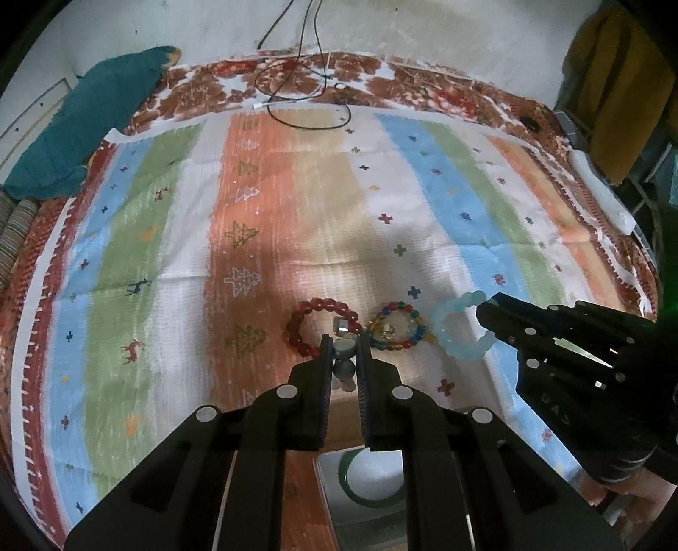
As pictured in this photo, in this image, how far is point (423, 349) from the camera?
26.0 cm

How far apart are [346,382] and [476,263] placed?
0.286 meters

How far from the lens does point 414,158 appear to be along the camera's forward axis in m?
0.433

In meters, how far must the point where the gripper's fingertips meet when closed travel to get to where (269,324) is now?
0.138

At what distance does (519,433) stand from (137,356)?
43.1cm

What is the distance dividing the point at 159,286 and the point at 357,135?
16.42 inches

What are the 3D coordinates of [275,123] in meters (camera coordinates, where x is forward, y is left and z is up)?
(0.430, 0.132, 0.304)

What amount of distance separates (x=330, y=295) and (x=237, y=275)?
10.4 cm

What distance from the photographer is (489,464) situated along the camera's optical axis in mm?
46

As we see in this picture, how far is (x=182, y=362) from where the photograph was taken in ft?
0.688

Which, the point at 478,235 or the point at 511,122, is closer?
the point at 478,235

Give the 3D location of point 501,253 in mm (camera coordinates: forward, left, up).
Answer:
(344, -240, 40)

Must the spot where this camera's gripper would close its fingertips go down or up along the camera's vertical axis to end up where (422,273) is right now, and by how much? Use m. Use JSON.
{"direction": "up", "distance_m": 0.043}

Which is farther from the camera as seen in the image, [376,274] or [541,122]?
[541,122]

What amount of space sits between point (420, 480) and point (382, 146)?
1.621 ft

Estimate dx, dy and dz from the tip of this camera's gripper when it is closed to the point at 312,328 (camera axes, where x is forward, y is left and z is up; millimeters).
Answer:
(124, 31, -13)

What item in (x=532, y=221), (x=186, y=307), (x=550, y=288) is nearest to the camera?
(x=186, y=307)

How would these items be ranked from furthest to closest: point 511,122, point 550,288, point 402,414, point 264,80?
1. point 511,122
2. point 264,80
3. point 550,288
4. point 402,414

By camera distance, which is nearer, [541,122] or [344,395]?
[344,395]

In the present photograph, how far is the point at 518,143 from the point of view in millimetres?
625

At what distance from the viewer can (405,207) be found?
1.178 ft

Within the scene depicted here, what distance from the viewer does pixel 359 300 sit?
27.9cm

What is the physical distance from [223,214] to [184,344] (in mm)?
172

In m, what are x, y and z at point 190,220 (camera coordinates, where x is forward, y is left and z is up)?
(0.295, 0.202, 0.078)

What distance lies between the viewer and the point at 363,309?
275 millimetres

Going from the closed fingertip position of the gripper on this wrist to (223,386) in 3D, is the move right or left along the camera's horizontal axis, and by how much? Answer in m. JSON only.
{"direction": "left", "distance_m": 0.110}

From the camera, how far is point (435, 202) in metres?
0.375
